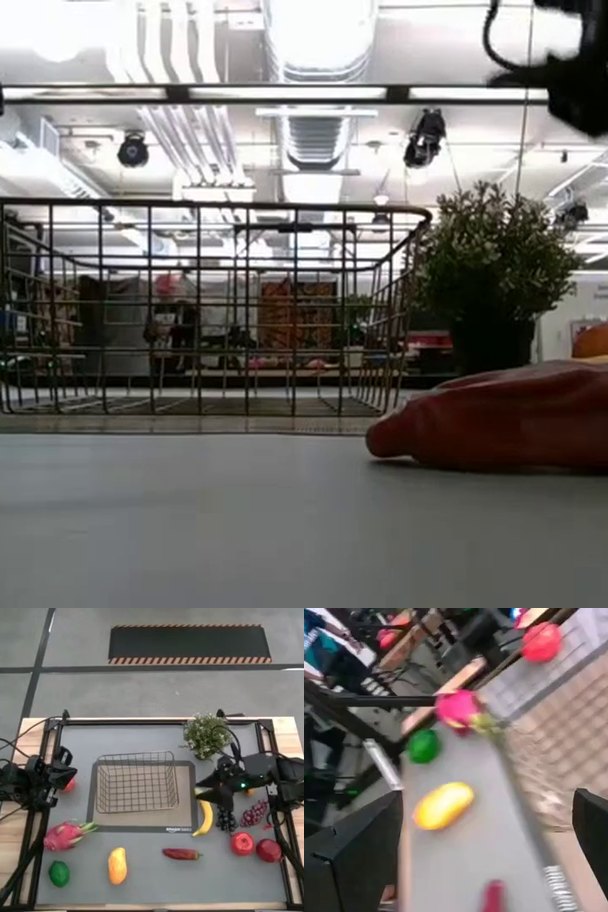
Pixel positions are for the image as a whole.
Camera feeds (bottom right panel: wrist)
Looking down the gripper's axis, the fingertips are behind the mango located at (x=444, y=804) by 0.308 m.
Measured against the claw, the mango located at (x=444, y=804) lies left.
